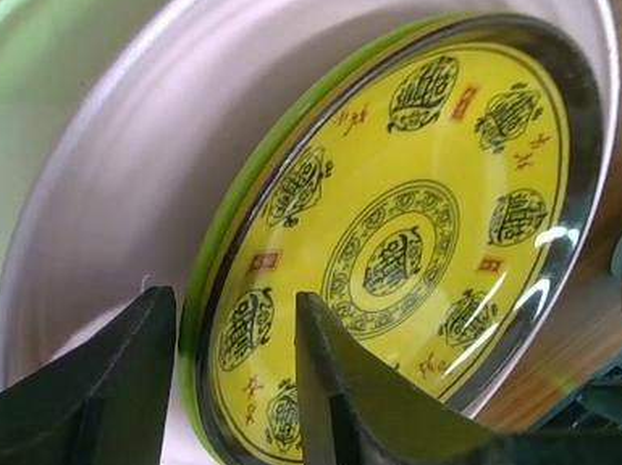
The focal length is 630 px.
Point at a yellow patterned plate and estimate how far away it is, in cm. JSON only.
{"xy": [417, 192], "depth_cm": 17.9}
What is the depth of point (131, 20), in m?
0.133
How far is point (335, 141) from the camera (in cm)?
15.1
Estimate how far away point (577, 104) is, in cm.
18.1
